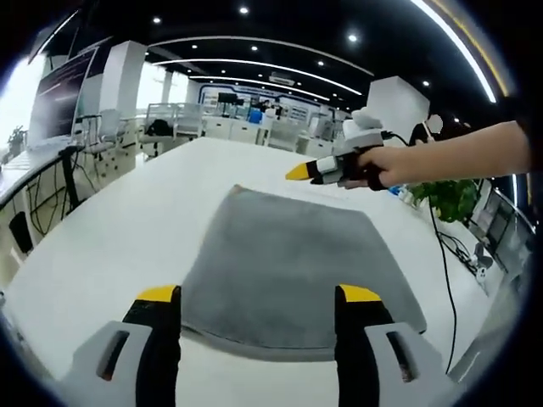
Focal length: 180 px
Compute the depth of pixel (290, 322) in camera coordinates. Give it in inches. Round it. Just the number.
7
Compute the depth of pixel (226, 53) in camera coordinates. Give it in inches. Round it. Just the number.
140
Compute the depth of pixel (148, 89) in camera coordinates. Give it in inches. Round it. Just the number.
134
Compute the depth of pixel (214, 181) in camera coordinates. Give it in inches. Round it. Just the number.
18
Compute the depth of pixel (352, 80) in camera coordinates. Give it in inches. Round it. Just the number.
142
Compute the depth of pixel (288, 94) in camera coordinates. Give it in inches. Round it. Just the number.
197
